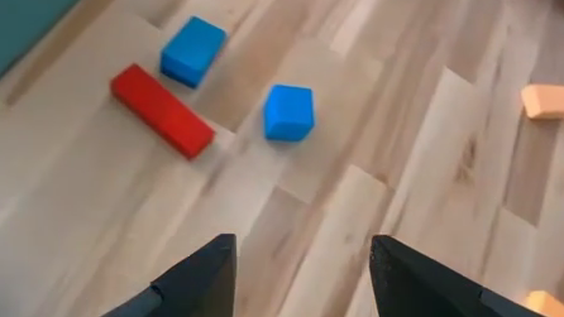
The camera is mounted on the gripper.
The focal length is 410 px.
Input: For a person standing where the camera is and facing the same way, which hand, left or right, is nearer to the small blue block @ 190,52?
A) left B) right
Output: A
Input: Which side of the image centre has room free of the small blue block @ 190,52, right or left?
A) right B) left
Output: A
